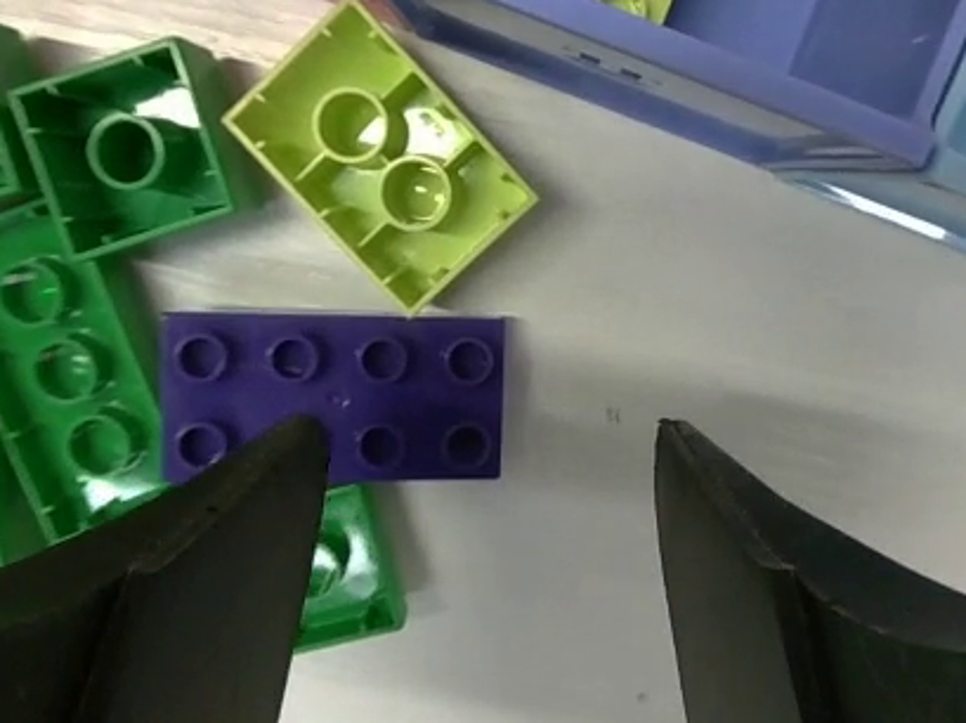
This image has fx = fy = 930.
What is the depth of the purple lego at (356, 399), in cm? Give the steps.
Actual span ≈ 6.2 cm
Opposite edges: (161, 394), (500, 404)
Span in the image = √((500 - 161)² + (404 - 394)²) = 339 px
Distance = focal length × actual span / span in the image = 930 × 6.2 / 339 = 17.0 cm
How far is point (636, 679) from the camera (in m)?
0.198
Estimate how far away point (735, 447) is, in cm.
19.0
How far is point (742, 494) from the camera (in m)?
0.108
